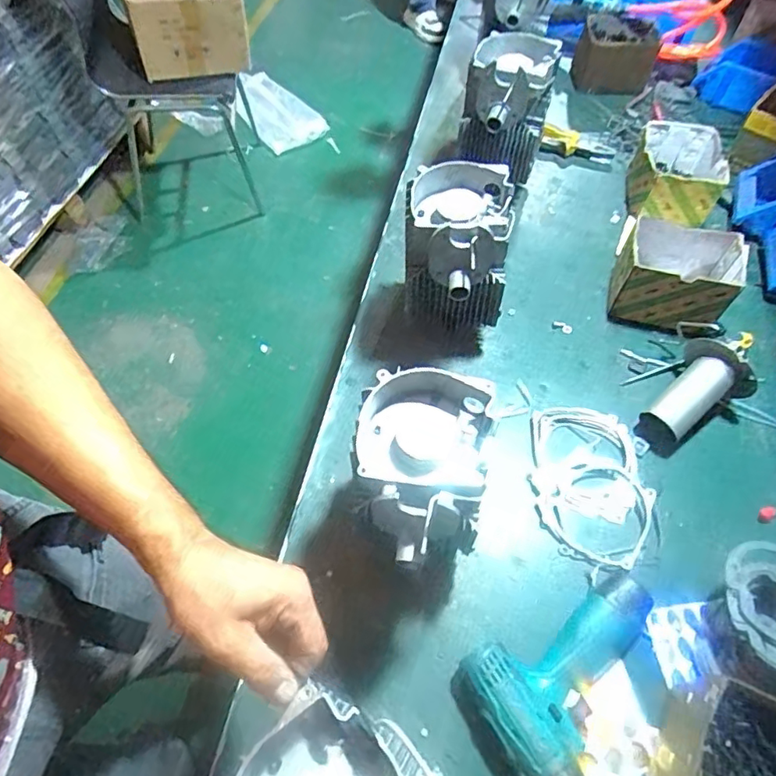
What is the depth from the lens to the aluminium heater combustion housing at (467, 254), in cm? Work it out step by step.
Edge pixels: (460, 160), (460, 327)
Real size across the view ≈ 20.9 cm
Size in pixels = 327 - 160 = 167 px
Focal length ≈ 560 px
Depth = focal length · real size / size in pixels = 560 · 20.9 / 167 = 70.1 cm
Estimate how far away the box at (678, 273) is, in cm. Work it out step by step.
Edge pixels: (614, 263), (745, 286)
Real size across the view ≈ 18.7 cm
Size in pixels = √((745 - 614)² + (286 - 263)²) = 133 px
Depth = focal length · real size / size in pixels = 560 · 18.7 / 133 = 78.7 cm
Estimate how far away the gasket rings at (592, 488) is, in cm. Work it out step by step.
Edge pixels: (594, 410), (594, 567)
Real size across the view ≈ 18.4 cm
Size in pixels = 567 - 410 = 157 px
Depth = focal length · real size / size in pixels = 560 · 18.4 / 157 = 65.6 cm
